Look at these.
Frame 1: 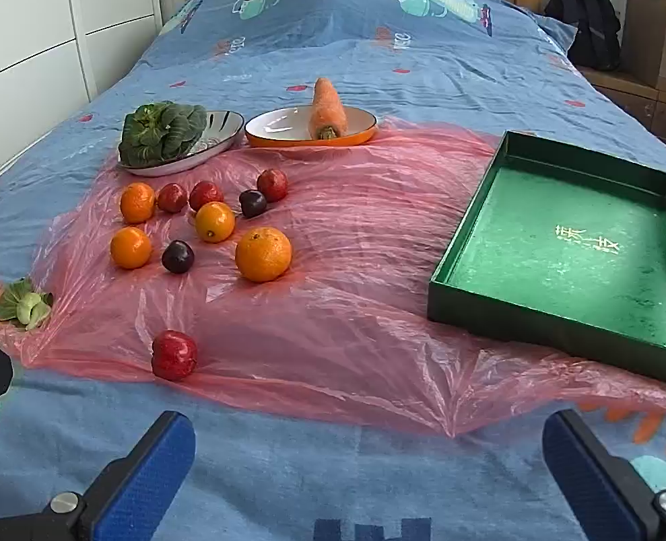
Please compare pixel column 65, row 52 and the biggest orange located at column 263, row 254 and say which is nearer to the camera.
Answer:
biggest orange located at column 263, row 254
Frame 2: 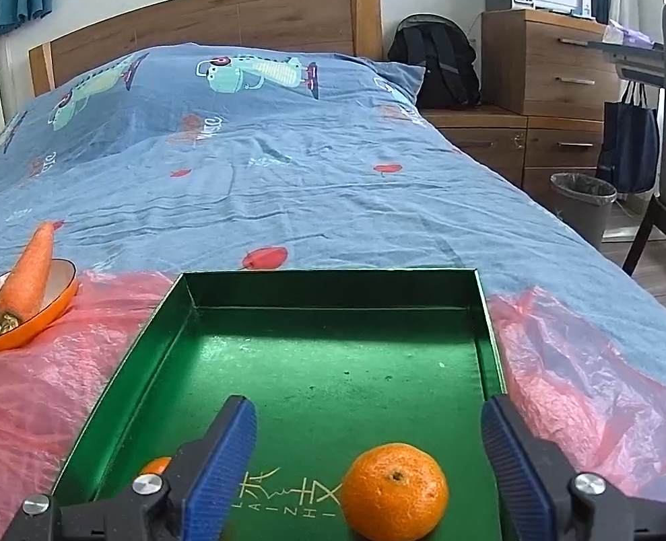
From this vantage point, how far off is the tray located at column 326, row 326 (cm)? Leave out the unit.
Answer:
28.5
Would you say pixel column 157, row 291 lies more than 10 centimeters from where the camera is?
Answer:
Yep.
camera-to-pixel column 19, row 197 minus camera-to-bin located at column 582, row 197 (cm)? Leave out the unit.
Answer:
-32.7
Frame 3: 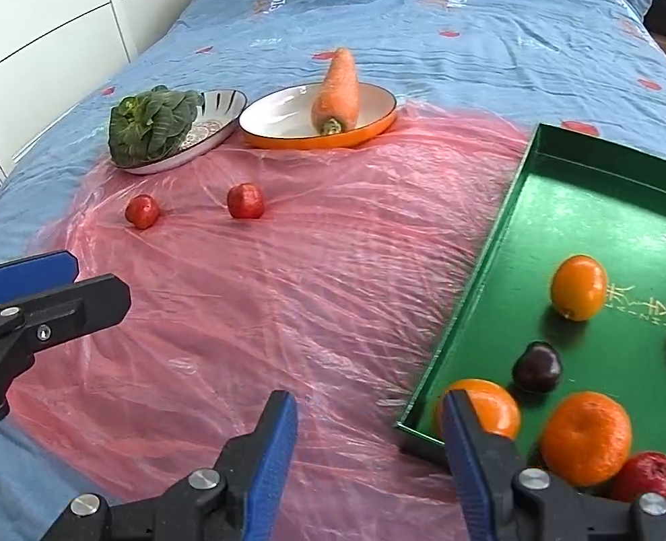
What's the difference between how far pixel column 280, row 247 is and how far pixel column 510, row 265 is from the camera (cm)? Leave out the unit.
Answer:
4.0
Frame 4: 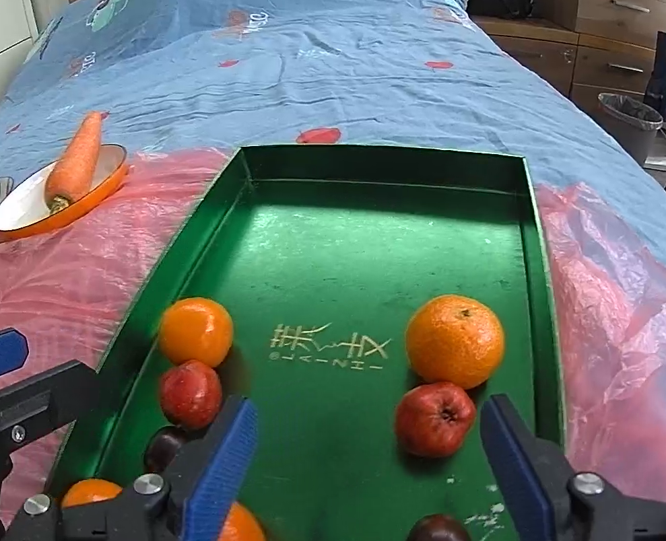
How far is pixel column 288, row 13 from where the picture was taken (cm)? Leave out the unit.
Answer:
95.3
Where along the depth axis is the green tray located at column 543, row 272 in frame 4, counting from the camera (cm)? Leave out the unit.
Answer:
19.6
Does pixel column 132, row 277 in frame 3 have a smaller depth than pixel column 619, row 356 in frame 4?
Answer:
Nope.
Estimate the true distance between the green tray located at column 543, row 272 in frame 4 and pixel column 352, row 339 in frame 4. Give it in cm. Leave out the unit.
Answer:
10.6
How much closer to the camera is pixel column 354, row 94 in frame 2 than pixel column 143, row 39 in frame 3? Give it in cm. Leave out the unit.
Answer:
23.2
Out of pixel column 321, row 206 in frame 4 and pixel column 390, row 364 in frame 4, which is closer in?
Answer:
pixel column 390, row 364 in frame 4
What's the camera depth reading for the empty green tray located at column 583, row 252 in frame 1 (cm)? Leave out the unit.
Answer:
31.2
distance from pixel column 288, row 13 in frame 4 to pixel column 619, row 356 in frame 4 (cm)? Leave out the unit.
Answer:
111.3
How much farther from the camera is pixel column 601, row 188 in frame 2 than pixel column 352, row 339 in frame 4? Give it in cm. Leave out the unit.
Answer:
95.6
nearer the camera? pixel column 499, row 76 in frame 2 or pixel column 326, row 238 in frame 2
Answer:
pixel column 326, row 238 in frame 2
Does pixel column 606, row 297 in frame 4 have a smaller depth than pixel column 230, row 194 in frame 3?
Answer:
Yep.
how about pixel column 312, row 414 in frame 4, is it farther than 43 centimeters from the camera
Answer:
Nope.
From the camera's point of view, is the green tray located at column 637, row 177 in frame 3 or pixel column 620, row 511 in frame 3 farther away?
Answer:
green tray located at column 637, row 177 in frame 3
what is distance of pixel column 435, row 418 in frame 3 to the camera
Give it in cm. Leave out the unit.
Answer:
19.7
